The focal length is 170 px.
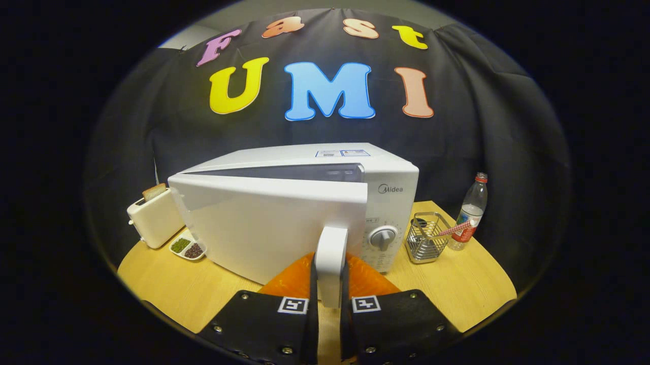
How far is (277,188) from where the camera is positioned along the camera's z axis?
0.399 feet

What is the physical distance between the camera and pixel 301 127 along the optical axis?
1.941ft

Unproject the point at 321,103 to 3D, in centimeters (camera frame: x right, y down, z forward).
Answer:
(-3.3, -37.6, 55.7)

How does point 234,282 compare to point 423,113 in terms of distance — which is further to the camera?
point 423,113

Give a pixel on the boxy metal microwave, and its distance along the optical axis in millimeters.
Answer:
(304, 203), 118 millimeters

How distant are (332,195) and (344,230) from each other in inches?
1.29

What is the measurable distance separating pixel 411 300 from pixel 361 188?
92mm

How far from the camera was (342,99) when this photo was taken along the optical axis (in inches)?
21.80

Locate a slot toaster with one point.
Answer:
[154,219]

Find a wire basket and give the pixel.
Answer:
[425,236]

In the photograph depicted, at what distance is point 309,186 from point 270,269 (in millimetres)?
143

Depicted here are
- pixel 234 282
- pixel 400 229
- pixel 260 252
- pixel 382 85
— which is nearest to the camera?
pixel 260 252

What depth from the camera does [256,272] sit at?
0.199 m

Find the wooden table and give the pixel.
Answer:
[457, 284]

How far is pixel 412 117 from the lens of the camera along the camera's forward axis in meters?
0.570

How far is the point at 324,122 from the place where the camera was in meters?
0.588

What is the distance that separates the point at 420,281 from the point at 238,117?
0.840 metres

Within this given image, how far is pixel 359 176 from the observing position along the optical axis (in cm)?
17.3

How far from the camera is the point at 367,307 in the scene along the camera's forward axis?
0.060m

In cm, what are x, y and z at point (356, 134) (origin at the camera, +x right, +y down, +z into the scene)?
(10.2, -24.4, 60.8)

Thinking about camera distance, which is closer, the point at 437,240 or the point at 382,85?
the point at 437,240
